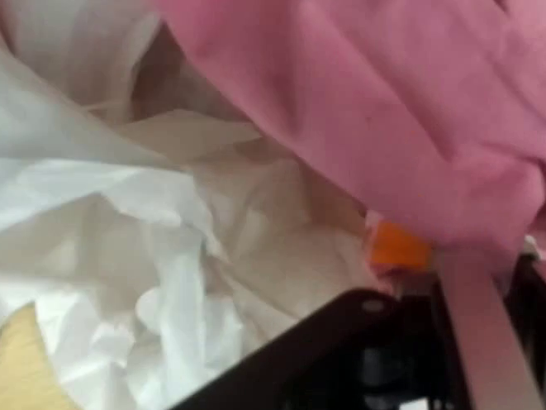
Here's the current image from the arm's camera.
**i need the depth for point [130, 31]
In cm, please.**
Approx. 27.2cm

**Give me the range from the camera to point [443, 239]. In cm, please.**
Approx. 14.1cm

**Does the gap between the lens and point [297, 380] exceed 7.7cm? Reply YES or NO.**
YES

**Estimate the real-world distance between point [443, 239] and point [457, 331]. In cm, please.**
Approx. 4.4cm

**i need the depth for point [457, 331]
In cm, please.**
Approx. 10.0cm

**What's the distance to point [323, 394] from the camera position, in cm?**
Approx. 10.4cm

